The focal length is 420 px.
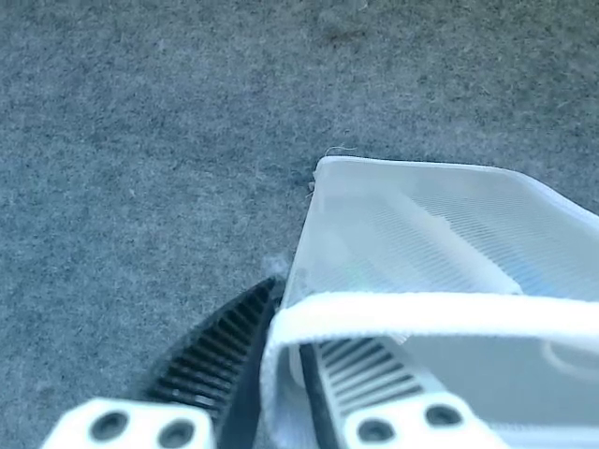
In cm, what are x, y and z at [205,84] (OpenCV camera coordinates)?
(-6.2, -9.6, 28.4)

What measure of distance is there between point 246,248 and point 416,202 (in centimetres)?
11.2

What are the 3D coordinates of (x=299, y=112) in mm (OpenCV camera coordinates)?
(1, -77, 279)

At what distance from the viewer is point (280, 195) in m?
0.274

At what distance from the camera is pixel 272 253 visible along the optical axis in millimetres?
271

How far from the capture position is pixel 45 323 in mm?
272

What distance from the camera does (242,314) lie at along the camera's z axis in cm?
10.6

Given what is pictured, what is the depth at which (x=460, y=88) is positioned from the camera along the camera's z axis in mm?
277

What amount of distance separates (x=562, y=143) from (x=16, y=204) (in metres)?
0.357

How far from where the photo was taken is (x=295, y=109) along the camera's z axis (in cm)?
28.0

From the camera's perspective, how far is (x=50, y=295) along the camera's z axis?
27.3cm

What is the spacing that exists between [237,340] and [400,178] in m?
0.199

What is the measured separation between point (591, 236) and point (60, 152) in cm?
34.6

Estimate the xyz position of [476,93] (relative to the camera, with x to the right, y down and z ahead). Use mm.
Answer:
(116, -88, 277)

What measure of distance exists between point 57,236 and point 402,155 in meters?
0.230

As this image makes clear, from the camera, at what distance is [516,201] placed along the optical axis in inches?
10.45

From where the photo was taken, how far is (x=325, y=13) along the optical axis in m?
0.286

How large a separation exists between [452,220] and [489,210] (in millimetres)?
24
